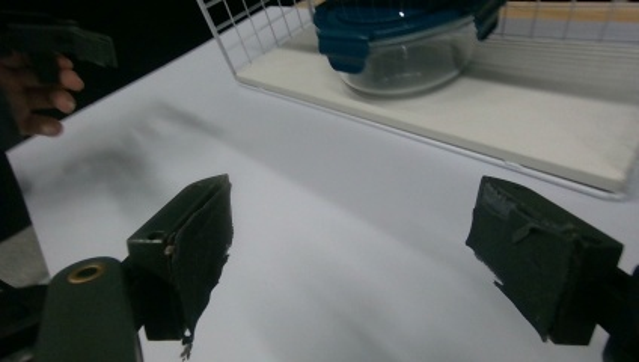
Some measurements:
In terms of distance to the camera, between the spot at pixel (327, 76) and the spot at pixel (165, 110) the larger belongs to the spot at pixel (165, 110).
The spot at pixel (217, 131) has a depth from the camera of 0.36 metres.
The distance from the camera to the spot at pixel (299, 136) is 0.31 metres.
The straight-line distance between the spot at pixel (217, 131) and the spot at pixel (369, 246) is 0.23 metres.
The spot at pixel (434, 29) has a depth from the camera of 0.23 metres.
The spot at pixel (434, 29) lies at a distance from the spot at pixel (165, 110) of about 0.35 metres.
